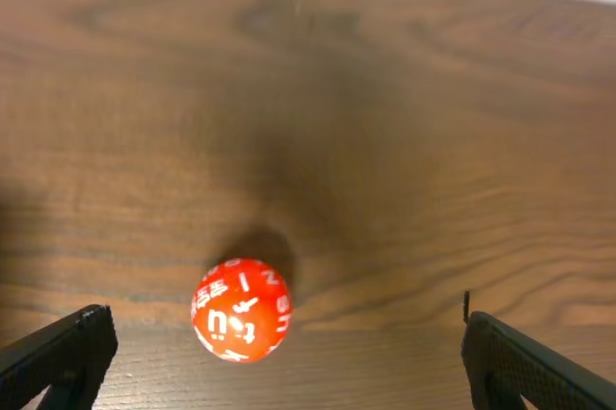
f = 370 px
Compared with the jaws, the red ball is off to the left.
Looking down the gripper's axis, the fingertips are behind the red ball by 9.3 cm.
